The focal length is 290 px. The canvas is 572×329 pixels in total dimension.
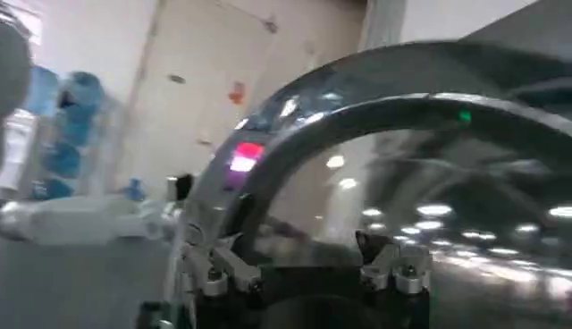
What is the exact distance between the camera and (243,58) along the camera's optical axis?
3433 mm

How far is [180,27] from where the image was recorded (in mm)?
3144

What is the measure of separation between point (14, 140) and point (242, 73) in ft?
7.26

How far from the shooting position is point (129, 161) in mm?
3010

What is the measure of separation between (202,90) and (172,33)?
2.178 feet

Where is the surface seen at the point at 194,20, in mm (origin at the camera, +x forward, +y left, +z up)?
(3191, 1036, 1637)

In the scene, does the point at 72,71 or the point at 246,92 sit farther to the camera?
the point at 246,92

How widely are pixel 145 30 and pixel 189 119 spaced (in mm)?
997

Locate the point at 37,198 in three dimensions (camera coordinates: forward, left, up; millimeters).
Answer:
(2441, 2124, -248)

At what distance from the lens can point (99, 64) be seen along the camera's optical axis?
9.425 feet

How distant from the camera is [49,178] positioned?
2474 millimetres

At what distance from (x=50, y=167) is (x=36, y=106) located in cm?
53.7

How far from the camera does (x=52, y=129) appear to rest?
97.28 inches

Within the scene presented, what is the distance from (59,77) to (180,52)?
3.749ft

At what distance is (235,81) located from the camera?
11.217ft

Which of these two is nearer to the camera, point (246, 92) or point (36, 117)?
point (36, 117)

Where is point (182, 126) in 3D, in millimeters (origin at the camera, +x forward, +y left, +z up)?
(3218, 1167, 466)

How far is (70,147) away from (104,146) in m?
0.38

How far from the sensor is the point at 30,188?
7.991 ft

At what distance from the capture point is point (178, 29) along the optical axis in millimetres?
3138
